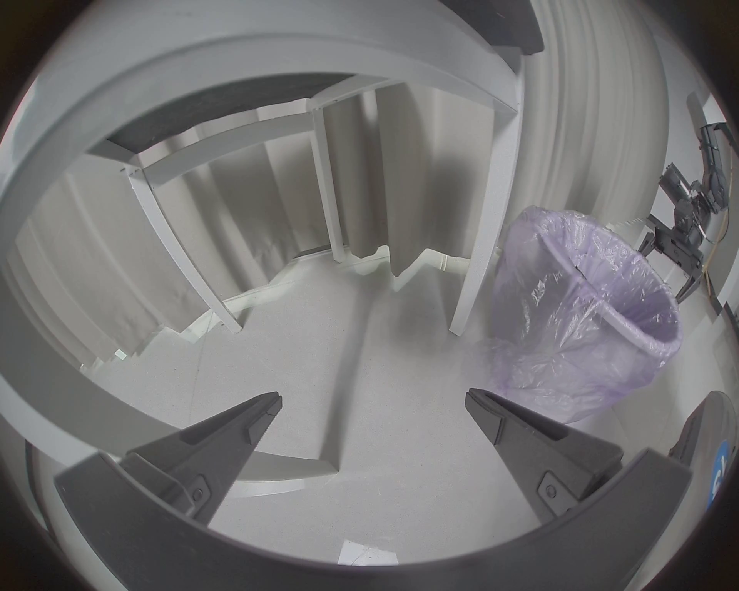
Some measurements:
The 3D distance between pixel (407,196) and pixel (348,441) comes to 43cm.
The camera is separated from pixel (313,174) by 43cm.
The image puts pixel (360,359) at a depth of 36cm.
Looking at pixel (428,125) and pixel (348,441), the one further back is pixel (428,125).
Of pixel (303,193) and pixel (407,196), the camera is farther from pixel (303,193).
